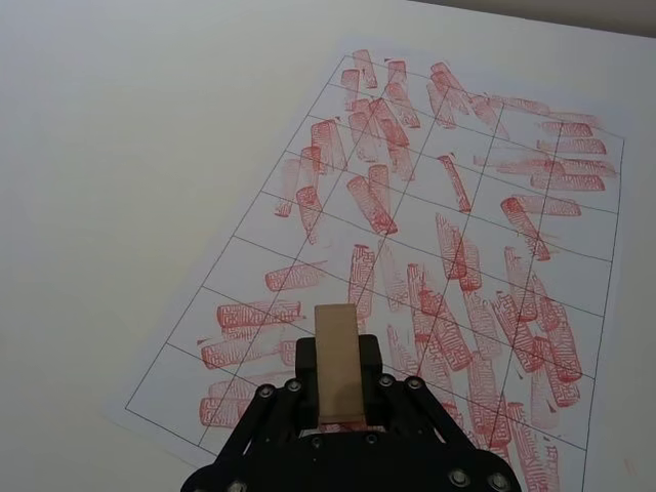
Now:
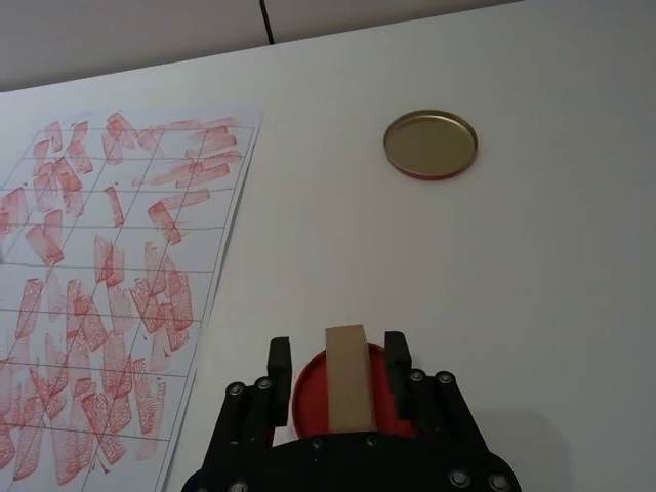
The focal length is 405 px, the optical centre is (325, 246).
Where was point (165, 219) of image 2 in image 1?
[525, 224]
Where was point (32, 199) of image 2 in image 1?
[348, 139]
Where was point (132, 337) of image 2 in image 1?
[503, 370]
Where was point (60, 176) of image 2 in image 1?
[381, 122]
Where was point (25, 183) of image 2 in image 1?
[337, 117]
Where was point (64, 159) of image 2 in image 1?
[382, 101]
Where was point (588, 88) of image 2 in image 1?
out of view
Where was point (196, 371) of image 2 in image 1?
[596, 447]
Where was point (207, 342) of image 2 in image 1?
[606, 412]
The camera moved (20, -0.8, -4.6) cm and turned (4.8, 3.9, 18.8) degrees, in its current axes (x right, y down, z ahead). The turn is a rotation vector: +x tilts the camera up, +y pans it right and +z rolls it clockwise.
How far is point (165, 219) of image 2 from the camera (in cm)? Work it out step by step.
Same point in image 1: (525, 224)
Lens distortion: small
Without the rotation = (525, 224) rotated by (-4.8, -3.9, -18.8) degrees = (479, 201)
Shift in x = 479 - 165 = 314 px
Pixels from centre = 479 - 325 = 154 px
Depth = (focal length * move right - pixels from centre * move ahead) / shift = (405 * 20 - 154 * (-4.6)) / 314 = (8100 - (-708.4)) / 314 = 8808.4 / 314 = 28.1 cm
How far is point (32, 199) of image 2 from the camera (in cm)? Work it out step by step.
Same point in image 1: (348, 139)
Lens distortion: small
Without the rotation = (348, 139) rotated by (-4.8, -3.9, -18.8) degrees = (291, 177)
Shift in x = 291 - 32 = 259 px
Pixels from centre = 291 - 325 = -34 px
Depth = (focal length * move right - pixels from centre * move ahead) / shift = (405 * 20 - (-34) * (-4.6)) / 259 = (8100 - 156.4) / 259 = 7943.6 / 259 = 30.7 cm
